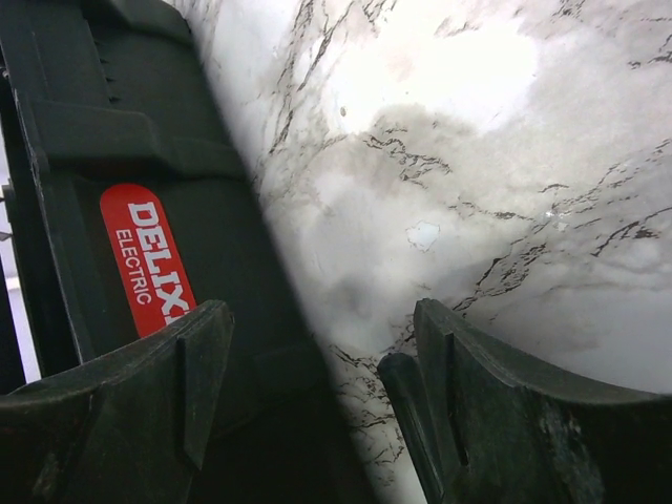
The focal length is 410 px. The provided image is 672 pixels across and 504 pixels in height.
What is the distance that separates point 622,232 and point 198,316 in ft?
0.379

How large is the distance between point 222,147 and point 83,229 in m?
0.093

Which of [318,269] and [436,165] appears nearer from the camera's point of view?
[436,165]

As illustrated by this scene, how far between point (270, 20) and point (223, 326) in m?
0.154

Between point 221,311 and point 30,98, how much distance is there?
12.3 centimetres

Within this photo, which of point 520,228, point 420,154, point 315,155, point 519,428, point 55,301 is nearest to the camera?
point 519,428

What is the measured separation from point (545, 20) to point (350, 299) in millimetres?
126

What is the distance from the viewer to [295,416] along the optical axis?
18.8 cm

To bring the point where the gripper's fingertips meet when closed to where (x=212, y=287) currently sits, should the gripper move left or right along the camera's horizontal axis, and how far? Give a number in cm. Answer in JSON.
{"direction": "left", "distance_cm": 5.1}

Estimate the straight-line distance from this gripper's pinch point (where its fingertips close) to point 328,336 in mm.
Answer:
63

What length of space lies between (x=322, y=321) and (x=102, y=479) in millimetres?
145

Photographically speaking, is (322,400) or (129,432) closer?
(129,432)

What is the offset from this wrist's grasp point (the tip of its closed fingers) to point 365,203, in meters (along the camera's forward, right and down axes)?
(0.022, 0.017, -0.041)

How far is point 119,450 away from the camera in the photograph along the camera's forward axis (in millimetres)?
71

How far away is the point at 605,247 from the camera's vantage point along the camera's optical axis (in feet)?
0.346

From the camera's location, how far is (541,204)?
0.381ft

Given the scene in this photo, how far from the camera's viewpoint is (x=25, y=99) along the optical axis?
0.158 meters

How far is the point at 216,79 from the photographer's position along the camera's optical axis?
10.03 inches

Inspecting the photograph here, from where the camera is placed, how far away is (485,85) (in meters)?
0.123

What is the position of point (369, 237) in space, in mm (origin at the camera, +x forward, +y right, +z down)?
(173, 13, -7)

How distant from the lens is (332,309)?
202mm

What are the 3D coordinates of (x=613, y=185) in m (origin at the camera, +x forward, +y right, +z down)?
(0.102, 0.068, -0.017)

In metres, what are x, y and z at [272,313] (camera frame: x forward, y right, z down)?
(0.205, -0.033, 0.029)

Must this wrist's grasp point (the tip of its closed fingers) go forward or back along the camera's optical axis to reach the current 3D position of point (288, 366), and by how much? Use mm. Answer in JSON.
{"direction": "forward", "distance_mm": 45}

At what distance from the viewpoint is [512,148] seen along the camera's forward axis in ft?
0.393

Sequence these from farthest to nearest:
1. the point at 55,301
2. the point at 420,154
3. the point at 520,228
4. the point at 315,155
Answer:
the point at 55,301, the point at 315,155, the point at 420,154, the point at 520,228

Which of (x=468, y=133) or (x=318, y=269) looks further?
(x=318, y=269)
